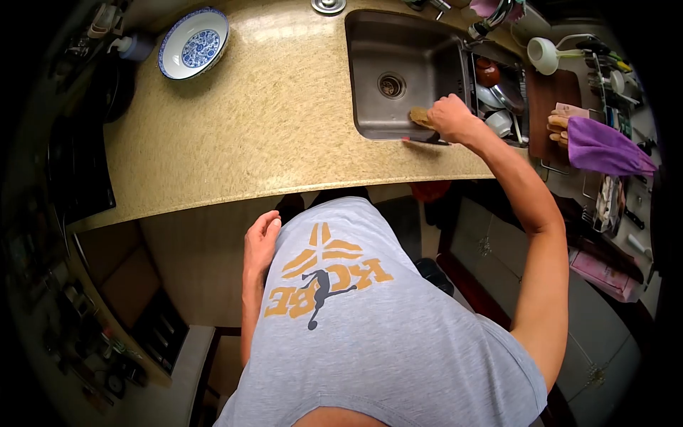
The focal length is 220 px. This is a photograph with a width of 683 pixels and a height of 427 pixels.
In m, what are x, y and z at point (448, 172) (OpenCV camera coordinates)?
(0.333, -0.140, 0.564)

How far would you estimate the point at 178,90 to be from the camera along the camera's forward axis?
0.39m

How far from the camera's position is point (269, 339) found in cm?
24.0

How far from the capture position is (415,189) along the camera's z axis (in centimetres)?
112.5

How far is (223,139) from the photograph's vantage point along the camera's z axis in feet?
1.55

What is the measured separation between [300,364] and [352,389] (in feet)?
0.21

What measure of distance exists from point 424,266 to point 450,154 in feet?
3.69

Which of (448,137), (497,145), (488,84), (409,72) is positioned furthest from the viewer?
(409,72)

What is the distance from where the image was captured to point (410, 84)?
672 mm

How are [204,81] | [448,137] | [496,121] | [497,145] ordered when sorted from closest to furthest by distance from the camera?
[497,145], [448,137], [204,81], [496,121]

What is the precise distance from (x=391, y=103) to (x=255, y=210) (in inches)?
38.66

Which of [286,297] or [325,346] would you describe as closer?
[325,346]

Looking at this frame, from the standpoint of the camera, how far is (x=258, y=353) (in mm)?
230

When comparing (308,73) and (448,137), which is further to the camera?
(308,73)

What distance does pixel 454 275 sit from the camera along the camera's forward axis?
1418 millimetres

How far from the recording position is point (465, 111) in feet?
0.96

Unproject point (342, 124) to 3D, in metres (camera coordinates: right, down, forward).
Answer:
(0.021, -0.231, 0.493)

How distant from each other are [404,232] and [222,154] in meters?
1.29

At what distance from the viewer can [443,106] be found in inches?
12.70

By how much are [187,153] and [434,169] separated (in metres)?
0.68

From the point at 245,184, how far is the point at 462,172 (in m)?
0.61

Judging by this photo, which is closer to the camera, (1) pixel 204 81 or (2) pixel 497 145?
(2) pixel 497 145

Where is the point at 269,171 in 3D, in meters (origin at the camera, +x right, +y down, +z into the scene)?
(-0.161, -0.123, 0.523)
